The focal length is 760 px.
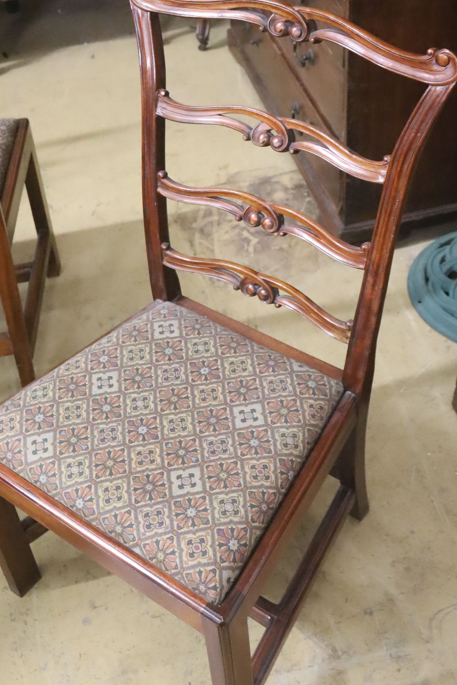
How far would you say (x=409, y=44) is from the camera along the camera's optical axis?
5.58ft

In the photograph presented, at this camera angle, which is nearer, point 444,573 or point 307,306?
point 307,306

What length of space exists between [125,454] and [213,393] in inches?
6.5

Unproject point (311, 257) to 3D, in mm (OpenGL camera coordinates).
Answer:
(228, 237, -2111)

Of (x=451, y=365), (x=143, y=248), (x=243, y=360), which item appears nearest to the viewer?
(x=243, y=360)

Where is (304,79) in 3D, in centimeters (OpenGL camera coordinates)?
(21, 71, -205)

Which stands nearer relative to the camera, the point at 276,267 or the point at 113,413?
the point at 113,413

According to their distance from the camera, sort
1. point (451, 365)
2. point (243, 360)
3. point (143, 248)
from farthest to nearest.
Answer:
point (143, 248) → point (451, 365) → point (243, 360)

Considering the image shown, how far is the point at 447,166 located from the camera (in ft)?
6.50

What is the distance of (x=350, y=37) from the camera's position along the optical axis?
3.11 ft

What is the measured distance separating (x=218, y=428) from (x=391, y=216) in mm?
390

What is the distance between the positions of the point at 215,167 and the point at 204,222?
287 mm

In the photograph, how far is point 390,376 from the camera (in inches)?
70.6

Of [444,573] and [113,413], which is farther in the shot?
[444,573]

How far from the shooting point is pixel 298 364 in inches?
48.4

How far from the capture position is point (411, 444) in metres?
1.66

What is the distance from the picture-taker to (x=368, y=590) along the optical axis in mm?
1436

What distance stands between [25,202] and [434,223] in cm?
125

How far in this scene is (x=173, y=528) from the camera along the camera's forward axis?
3.37 feet

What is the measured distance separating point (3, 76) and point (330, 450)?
2.44m

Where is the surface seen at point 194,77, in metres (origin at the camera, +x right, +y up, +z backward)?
(-0.13, 1.00, -2.86)

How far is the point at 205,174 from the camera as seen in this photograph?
95.1 inches

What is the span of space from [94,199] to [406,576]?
148 cm
